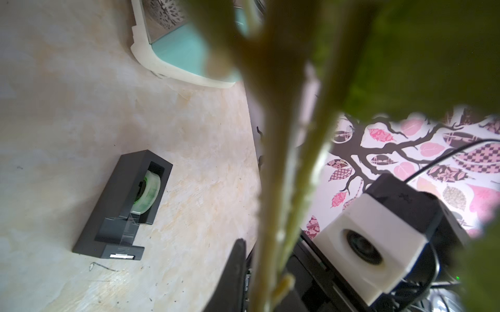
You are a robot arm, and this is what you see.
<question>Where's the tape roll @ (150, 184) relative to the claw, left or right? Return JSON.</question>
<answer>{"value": "left"}</answer>
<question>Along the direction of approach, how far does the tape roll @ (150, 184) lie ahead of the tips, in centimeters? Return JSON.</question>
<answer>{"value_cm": 10.5}</answer>
